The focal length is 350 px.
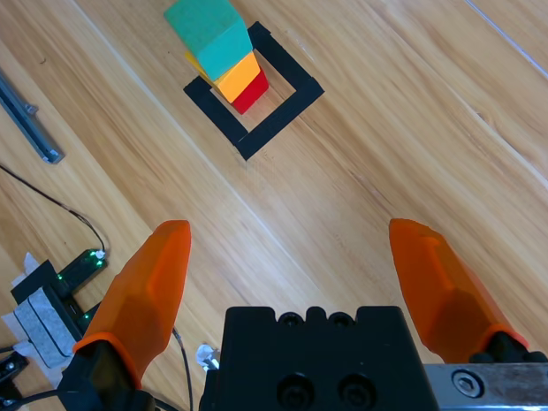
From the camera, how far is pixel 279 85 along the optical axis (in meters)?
0.35

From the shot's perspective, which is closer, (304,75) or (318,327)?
(318,327)

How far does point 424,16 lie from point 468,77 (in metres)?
0.07

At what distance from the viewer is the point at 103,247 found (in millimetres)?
359

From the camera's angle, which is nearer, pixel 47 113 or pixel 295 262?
pixel 295 262

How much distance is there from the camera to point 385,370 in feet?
0.22

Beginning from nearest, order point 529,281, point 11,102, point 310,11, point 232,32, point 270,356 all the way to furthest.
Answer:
point 270,356, point 232,32, point 529,281, point 310,11, point 11,102

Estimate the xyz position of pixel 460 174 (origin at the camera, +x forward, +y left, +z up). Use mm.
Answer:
(316, -171, 28)

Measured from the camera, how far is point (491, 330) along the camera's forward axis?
8.9 cm

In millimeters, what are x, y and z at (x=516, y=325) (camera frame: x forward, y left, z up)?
(300, -215, -107)

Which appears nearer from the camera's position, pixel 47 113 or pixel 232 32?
pixel 232 32

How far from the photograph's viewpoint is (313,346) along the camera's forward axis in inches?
2.91

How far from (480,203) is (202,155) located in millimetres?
268

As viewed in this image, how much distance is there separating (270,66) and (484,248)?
267 mm

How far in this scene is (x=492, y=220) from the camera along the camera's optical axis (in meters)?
0.31

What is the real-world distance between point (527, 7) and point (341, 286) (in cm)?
31.0

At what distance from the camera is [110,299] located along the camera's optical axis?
96 mm

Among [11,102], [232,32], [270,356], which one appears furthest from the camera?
[11,102]

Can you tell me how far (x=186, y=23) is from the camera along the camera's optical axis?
9.24 inches

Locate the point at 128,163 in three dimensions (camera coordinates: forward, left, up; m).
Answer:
(0.362, 0.152, 0.043)

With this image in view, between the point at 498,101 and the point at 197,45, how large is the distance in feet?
0.89

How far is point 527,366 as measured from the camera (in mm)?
76

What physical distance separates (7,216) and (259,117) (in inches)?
11.67
